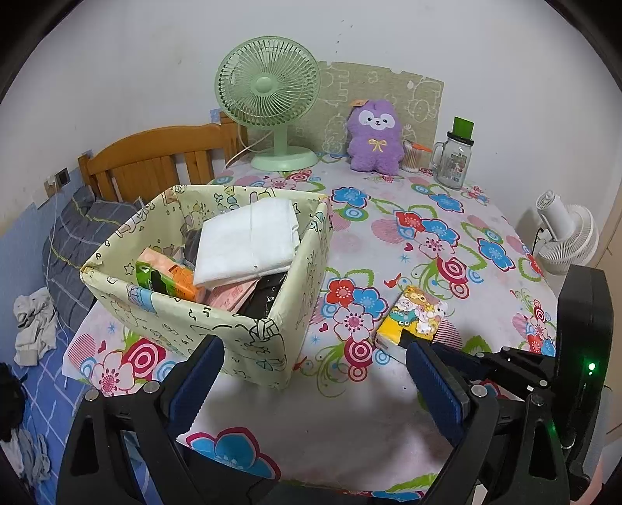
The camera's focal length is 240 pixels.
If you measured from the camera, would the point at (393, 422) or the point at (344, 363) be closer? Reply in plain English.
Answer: Between the point at (393, 422) and the point at (344, 363), the lens is nearest to the point at (393, 422).
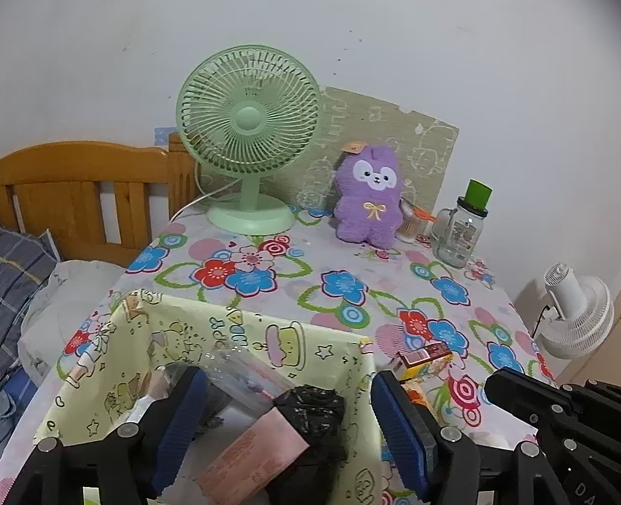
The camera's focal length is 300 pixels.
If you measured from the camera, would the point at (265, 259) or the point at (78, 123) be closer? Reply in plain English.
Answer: Between the point at (265, 259) and the point at (78, 123), the lens is nearest to the point at (265, 259).
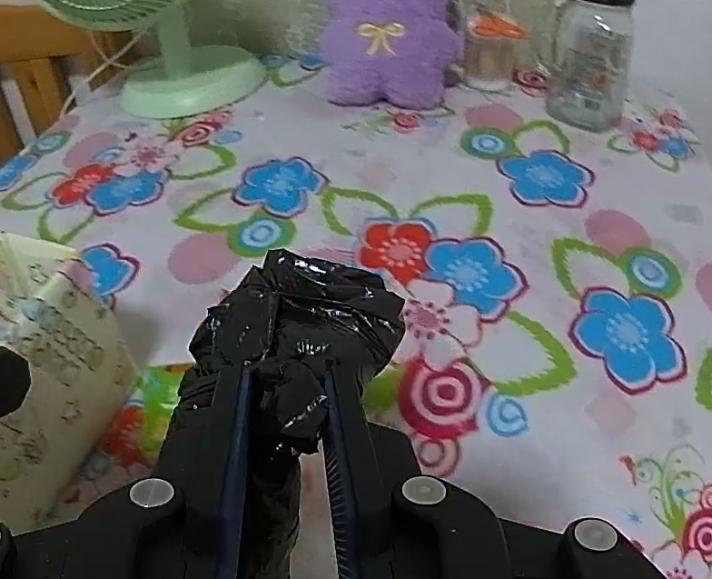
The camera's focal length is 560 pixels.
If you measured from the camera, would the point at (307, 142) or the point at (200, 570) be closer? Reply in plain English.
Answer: Between the point at (307, 142) and the point at (200, 570), the lens is nearest to the point at (200, 570).
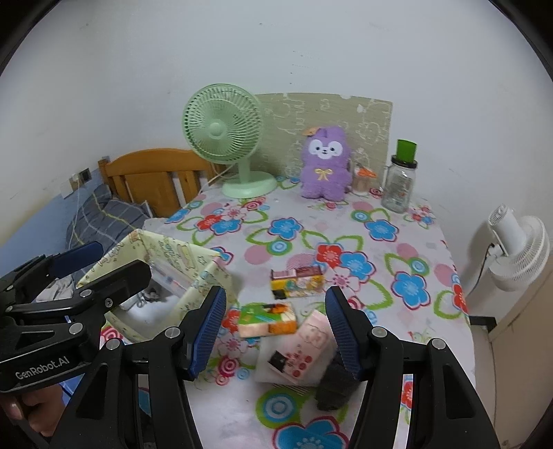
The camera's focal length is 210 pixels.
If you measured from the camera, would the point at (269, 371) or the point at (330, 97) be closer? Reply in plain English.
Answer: Between the point at (269, 371) and the point at (330, 97), the lens is nearest to the point at (269, 371).
